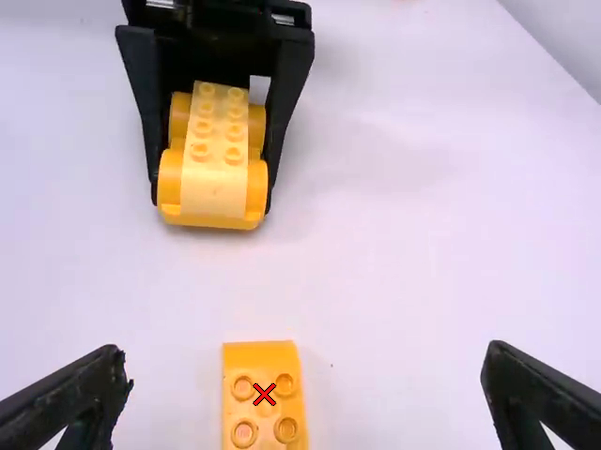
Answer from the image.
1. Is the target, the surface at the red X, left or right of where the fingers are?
Left.
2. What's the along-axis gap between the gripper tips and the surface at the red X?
3.0 cm.
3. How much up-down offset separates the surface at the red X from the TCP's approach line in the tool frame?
Down: 4.7 cm.
